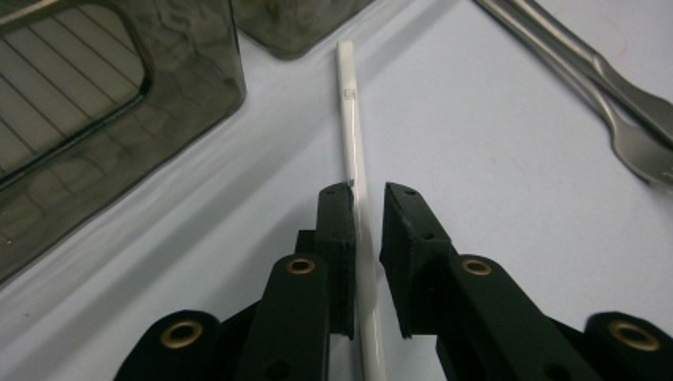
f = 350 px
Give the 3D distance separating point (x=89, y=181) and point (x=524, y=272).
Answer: My estimate is 5.7 inches.
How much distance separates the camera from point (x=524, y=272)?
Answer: Roughly 4.7 inches from the viewpoint.
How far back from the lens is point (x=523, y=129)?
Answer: The camera is 5.8 inches from point (x=523, y=129).
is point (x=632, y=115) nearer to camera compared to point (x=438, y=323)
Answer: nope
